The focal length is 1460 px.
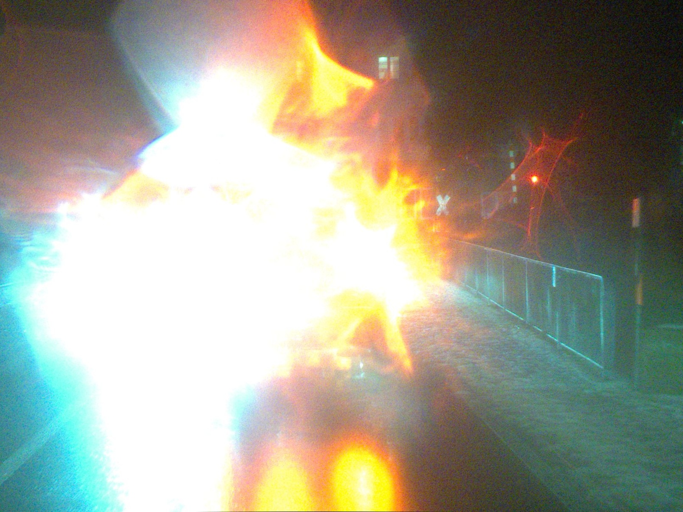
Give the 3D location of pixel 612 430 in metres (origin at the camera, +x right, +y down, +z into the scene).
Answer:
(1.93, 1.24, 10.47)

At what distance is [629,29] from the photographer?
31.7 m

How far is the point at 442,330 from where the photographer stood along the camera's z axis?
19.0 meters

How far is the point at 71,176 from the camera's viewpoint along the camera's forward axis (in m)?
74.1

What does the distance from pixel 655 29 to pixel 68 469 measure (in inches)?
1005

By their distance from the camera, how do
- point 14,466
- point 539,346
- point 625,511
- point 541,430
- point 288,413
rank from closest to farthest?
point 625,511 < point 14,466 < point 541,430 < point 288,413 < point 539,346

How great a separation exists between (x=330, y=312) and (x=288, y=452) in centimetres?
132

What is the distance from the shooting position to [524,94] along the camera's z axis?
34.9m

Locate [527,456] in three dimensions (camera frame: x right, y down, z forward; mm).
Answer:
(1211, 1293, 9527)

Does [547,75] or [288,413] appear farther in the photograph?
[547,75]

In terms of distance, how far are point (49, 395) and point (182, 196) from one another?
201 feet

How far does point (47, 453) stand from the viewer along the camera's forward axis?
969 cm

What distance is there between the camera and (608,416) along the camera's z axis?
433 inches

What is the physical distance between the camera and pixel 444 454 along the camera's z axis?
9672 mm

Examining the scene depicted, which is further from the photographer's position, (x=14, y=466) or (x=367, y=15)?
(x=367, y=15)

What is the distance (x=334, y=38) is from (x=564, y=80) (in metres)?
37.7

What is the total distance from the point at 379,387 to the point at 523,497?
5.22 meters

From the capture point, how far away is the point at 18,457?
940cm

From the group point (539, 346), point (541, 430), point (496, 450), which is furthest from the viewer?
point (539, 346)

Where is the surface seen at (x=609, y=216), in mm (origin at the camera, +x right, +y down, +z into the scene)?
(6248, -904, 34188)

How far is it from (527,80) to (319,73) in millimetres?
38983

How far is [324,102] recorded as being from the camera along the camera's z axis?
241ft

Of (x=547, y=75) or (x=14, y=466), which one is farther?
(x=547, y=75)
